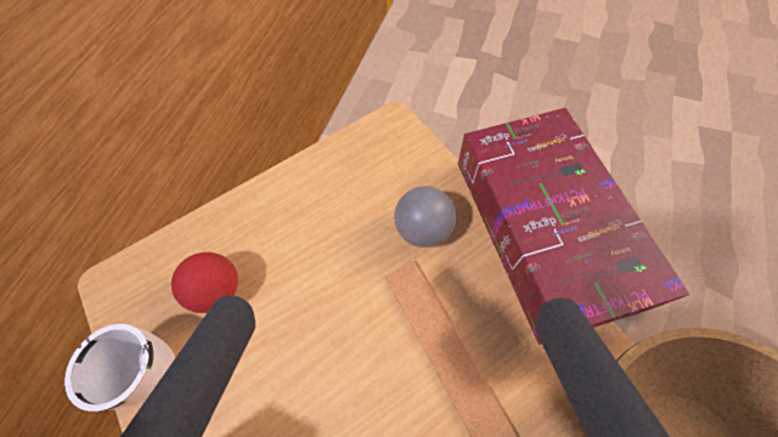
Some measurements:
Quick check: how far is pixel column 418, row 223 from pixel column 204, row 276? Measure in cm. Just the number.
13.6

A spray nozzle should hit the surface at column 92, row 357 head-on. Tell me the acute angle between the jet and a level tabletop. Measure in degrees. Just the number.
4

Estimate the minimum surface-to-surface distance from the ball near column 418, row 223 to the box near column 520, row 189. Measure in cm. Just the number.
2.3

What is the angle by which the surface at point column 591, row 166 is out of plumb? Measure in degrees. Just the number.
90

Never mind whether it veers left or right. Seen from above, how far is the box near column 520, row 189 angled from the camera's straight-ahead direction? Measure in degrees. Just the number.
11

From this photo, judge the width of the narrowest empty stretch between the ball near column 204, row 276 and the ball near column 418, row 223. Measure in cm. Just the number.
11.1

